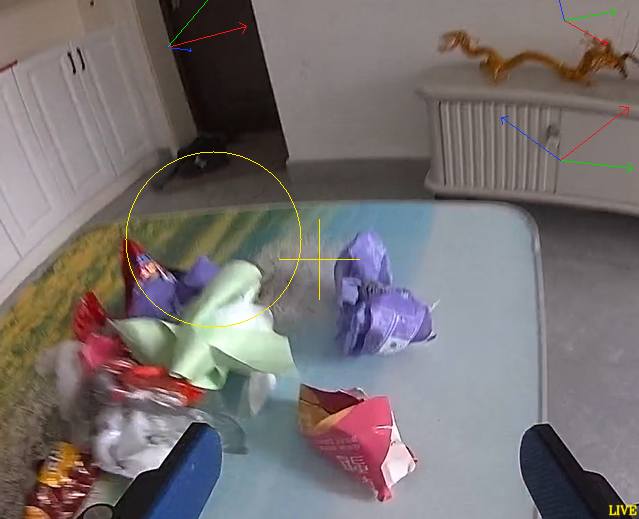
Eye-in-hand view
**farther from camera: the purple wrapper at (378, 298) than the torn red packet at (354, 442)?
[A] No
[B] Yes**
[B]

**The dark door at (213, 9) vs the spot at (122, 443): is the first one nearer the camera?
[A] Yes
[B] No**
[B]

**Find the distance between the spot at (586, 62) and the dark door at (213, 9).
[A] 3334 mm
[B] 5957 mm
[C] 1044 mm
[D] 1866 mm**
[D]

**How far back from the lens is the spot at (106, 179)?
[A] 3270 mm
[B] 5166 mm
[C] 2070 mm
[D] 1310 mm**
[C]

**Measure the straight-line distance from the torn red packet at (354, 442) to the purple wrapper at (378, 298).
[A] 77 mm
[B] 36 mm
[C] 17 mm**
[A]

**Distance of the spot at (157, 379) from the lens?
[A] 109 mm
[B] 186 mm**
[B]

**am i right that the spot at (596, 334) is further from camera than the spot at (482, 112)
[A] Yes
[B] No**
[B]

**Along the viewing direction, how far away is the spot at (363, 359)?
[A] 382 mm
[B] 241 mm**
[B]

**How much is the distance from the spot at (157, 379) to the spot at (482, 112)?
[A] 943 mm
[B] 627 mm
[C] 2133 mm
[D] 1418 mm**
[A]

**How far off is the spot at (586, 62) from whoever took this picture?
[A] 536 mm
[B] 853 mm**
[B]

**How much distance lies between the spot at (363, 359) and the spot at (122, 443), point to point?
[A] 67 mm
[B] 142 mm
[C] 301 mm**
[B]

